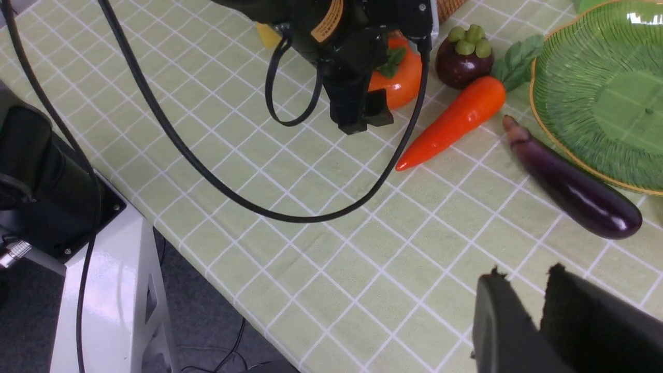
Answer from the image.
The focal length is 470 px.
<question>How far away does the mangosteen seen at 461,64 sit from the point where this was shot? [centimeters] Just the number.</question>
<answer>52</answer>
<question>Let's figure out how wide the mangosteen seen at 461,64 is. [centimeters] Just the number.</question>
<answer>6</answer>
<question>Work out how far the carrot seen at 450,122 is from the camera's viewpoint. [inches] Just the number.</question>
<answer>20</answer>
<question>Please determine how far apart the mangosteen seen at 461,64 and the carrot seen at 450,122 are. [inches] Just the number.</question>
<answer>3</answer>
